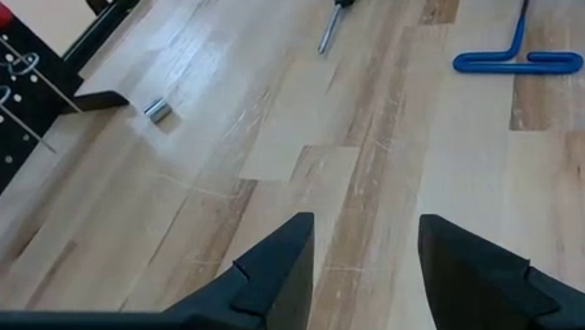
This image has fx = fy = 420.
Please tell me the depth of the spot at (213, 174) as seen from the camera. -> 12.9 in
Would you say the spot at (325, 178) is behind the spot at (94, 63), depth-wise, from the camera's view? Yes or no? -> No
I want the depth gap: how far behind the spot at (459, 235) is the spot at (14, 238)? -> 11.7 in
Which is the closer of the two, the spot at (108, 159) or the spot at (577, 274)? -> The spot at (577, 274)
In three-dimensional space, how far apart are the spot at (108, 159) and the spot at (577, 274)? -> 14.6 in
